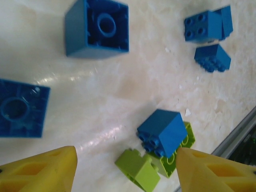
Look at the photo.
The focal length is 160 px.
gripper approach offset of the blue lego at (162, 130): 55 millimeters
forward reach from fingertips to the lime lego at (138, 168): 29 millimeters
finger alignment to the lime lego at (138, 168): right by 10 millimeters, down by 46 millimeters
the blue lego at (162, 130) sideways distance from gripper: right by 35 millimeters
